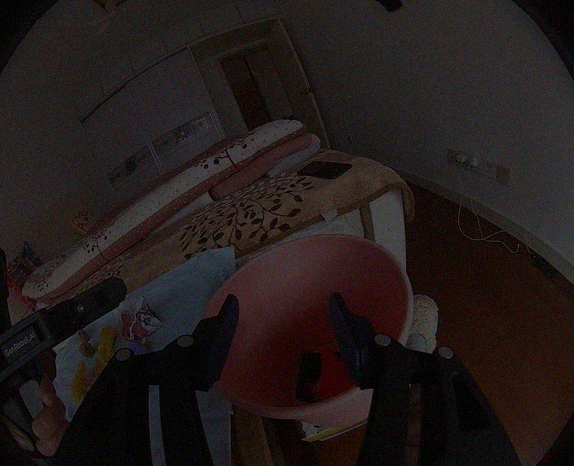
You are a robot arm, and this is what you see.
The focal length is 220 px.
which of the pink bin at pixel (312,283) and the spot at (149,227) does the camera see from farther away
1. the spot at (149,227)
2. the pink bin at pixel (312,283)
1.
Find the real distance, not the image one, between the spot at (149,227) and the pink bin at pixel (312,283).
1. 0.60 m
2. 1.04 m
1.
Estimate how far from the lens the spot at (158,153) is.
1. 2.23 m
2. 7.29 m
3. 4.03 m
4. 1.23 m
1.
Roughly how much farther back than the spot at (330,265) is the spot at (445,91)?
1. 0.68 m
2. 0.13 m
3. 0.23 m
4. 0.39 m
4.
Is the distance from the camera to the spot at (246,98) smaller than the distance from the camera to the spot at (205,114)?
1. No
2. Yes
1.
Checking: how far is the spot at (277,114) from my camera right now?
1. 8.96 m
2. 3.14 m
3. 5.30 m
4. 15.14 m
2.
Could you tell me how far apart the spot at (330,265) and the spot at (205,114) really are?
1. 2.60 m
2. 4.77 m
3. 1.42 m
1.
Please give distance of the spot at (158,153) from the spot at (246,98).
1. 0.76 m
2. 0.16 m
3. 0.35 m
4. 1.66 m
4.
